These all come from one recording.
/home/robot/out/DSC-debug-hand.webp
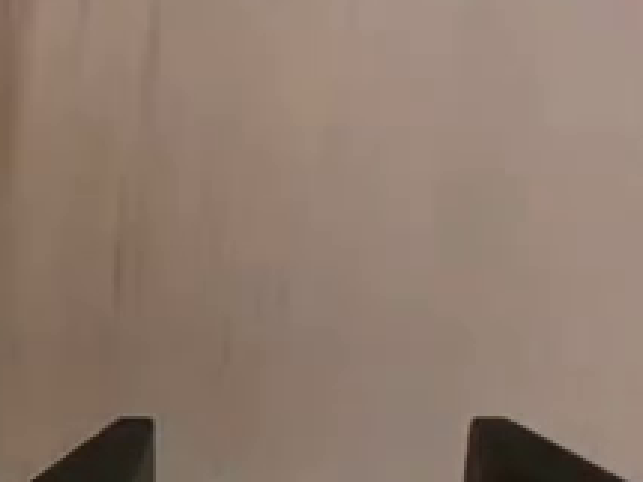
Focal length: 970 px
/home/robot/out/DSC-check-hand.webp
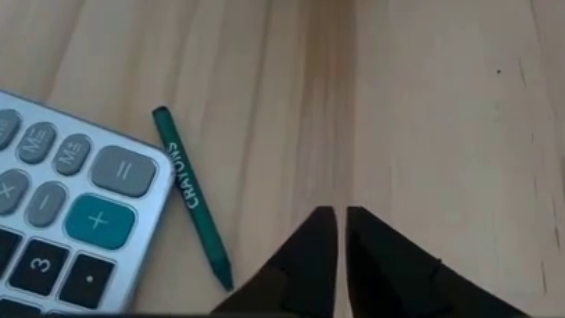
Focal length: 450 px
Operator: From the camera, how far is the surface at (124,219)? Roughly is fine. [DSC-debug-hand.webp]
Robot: around 0.12m
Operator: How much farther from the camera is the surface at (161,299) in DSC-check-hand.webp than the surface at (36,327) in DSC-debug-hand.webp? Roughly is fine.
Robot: 0.06m
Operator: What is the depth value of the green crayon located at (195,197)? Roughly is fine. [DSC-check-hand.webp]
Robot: around 0.19m
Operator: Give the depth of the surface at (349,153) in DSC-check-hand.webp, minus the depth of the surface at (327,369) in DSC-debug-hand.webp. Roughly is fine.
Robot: 0.09m
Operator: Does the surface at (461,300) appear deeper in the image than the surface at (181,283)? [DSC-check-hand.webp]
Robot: no
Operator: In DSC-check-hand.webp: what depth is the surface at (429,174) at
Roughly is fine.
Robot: around 0.22m
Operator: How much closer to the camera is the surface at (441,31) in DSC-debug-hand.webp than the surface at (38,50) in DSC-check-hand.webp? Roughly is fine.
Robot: 0.09m
